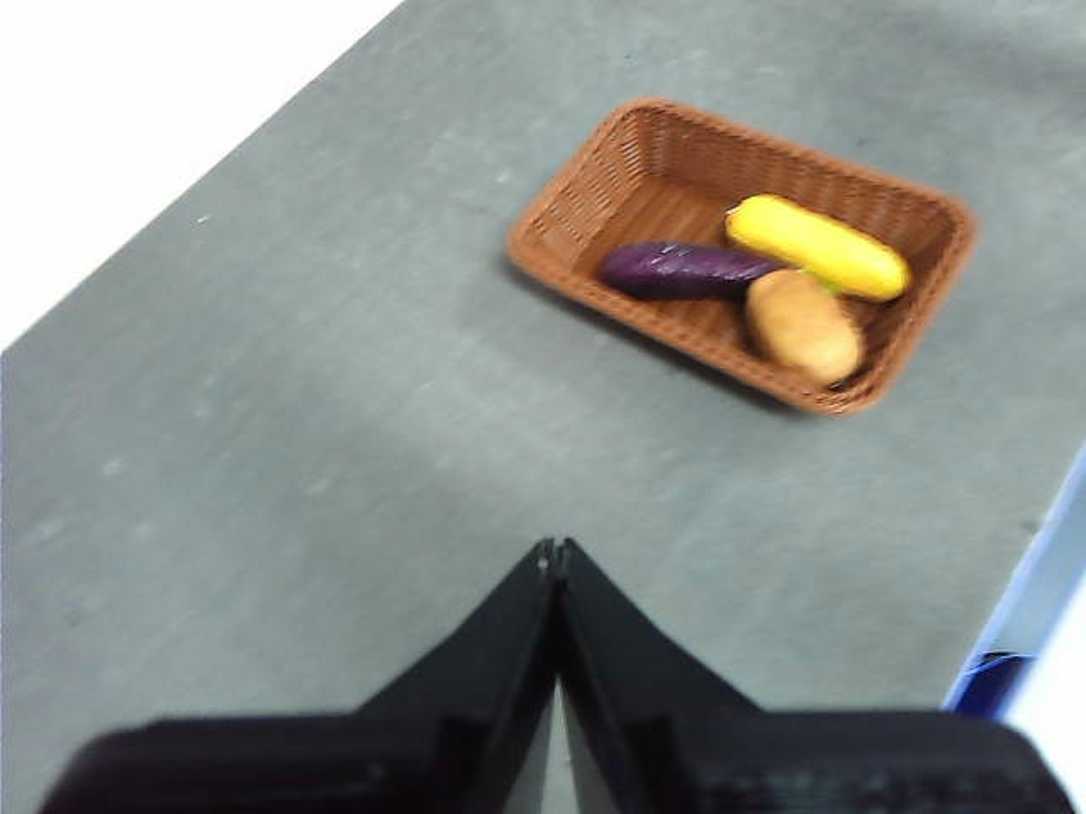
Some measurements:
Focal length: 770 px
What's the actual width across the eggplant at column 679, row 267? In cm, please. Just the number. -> 4.0
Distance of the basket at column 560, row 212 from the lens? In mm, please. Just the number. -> 612
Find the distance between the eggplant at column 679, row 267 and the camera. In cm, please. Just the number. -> 55.8
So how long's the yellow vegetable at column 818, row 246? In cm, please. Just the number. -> 13.8
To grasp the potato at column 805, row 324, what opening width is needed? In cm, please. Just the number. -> 9.4
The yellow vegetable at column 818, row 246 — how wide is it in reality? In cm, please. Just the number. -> 4.5
